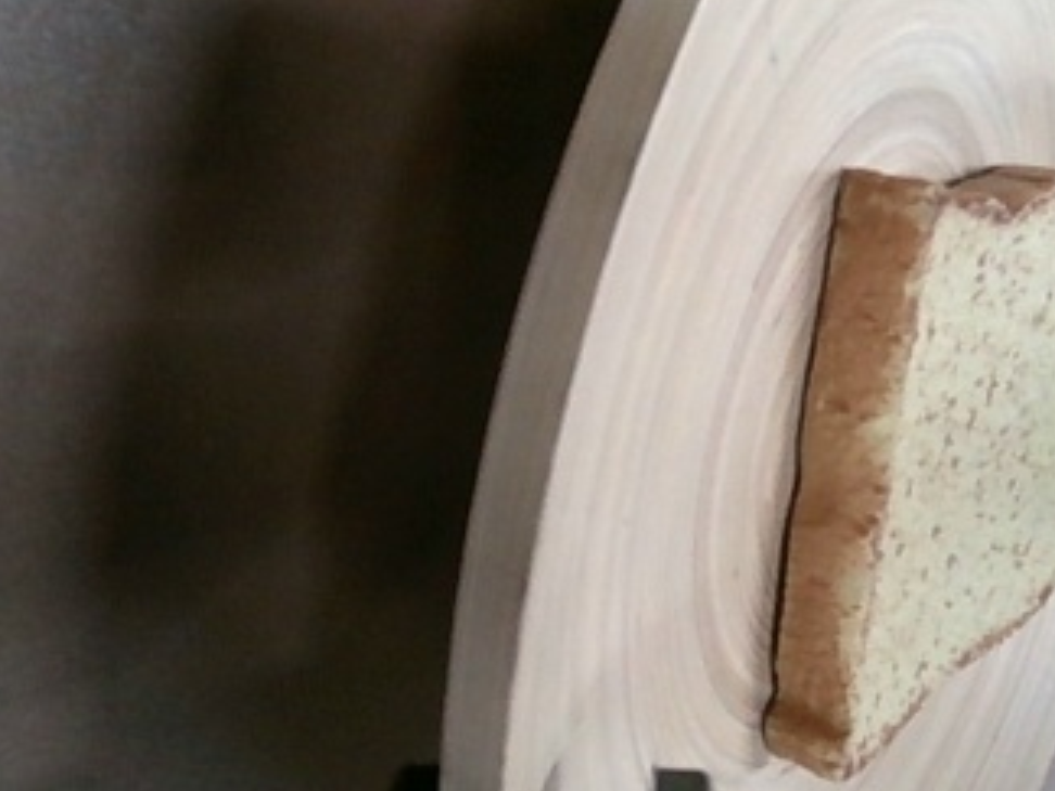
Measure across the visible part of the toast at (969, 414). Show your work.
Physical size ≈ 10.9 cm
Opposite edges: (923, 702), (1009, 168)
Size in pixels = √((1009 − 923)² + (702 − 168)²) = 541 px
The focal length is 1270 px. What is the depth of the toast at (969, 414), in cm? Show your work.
Depth = focal length × physical size / size in pixels = 1270 × 10.9 / 541 = 25.6 cm
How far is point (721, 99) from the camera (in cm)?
15.5
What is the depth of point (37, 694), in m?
0.128
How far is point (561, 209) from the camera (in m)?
0.117
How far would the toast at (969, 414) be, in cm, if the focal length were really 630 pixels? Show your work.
Depth = focal length × physical size / size in pixels = 630 × 10.9 / 541 = 12.7 cm
